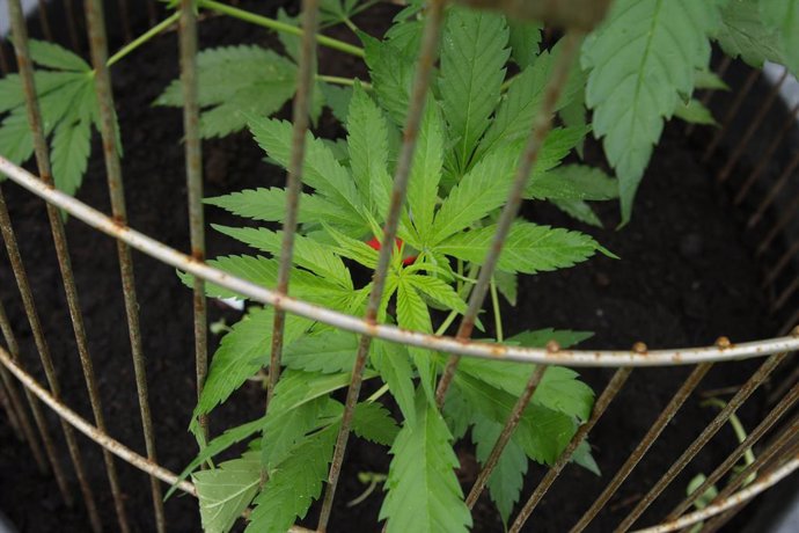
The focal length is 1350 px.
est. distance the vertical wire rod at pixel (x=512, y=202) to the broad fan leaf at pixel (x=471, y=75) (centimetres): 19.7
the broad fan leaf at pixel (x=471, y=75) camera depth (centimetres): 72.6
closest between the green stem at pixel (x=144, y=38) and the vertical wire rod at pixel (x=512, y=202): vertical wire rod
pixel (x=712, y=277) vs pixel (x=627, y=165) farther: pixel (x=712, y=277)
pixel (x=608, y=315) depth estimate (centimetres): 111.7
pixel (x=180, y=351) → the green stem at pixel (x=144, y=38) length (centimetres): 29.1
